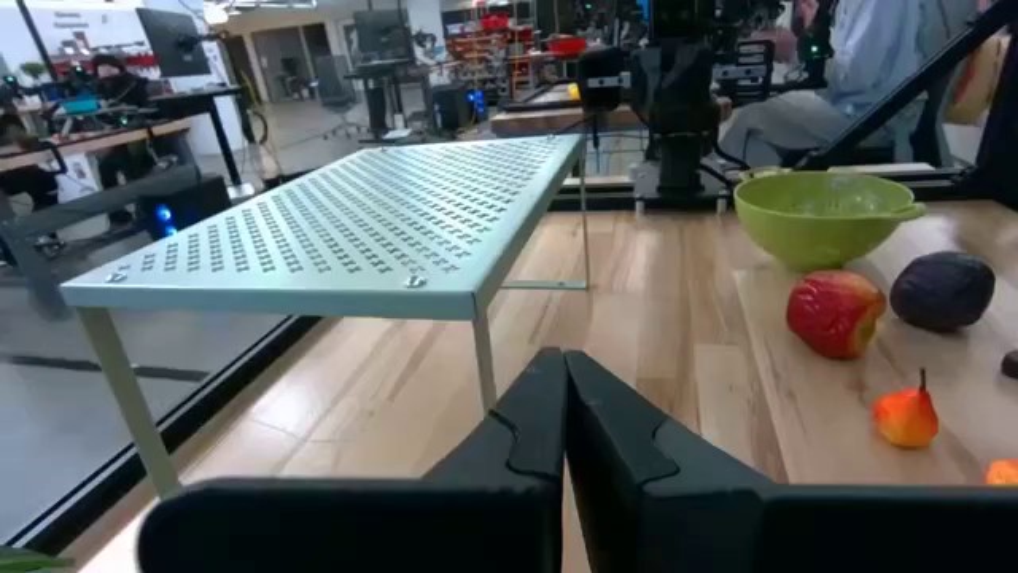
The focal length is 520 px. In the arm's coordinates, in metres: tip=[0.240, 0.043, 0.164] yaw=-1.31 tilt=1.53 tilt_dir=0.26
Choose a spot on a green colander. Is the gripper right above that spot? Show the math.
Green colander: pixel (818, 229)
Where the gripper would land: below the image
Error right in the image ≈ 0.244 m
Error up in the image ≈ 0.332 m
Image right, in the arm's axes = (cos(yaw), sin(yaw)) = (cos(-1.31), sin(-1.31)) = (0.258, -0.966)
Image up, in the arm's axes = (-sin(yaw), cos(yaw)) = (0.966, 0.258)
Move = error right × image right + error up × image up = 0.244 × (0.258, -0.966) + 0.332 × (0.966, 0.258) = (0.384, -0.150) m
Goal = tip + move = (0.240, 0.043) + (0.384, -0.150) = (0.624, -0.107) m
Distance to move = √(0.384² + (-0.150)²) = 0.412 m
Lined up (within 0.02 m)? 0.412 ≥ 0.02, so no
